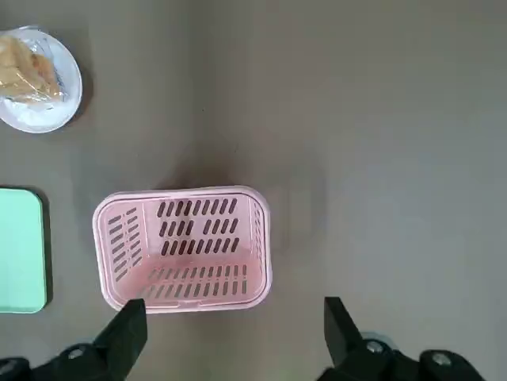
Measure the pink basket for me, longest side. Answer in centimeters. 27.3
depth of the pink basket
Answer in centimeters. 63.6
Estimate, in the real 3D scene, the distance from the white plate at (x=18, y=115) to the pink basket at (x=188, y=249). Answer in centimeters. 42.0
